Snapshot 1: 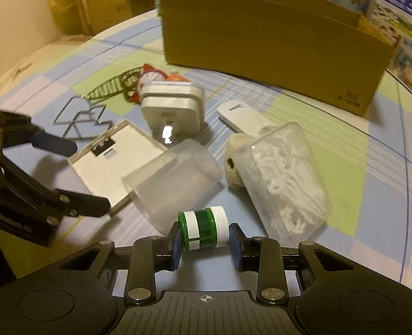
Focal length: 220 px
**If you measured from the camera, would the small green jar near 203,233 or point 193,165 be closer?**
small green jar near 203,233

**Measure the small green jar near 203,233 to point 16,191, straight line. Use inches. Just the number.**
4.6

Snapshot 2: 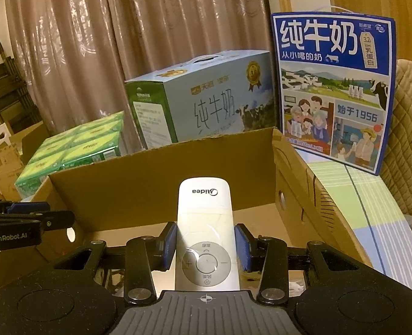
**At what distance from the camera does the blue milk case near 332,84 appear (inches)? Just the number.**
13.0

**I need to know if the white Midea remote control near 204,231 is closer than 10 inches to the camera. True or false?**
True

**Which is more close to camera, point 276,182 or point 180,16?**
point 276,182

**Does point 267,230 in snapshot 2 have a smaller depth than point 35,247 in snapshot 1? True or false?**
False

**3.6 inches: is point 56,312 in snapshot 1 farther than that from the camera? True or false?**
False

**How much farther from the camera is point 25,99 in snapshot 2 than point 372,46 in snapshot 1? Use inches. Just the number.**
47.1

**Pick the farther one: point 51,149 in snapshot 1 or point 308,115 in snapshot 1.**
point 308,115 in snapshot 1

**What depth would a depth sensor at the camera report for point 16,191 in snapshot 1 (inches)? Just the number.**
3.8

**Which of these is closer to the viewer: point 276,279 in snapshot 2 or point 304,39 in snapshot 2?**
point 276,279 in snapshot 2

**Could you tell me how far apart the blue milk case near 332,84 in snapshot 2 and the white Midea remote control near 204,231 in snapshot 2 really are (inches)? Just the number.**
13.5

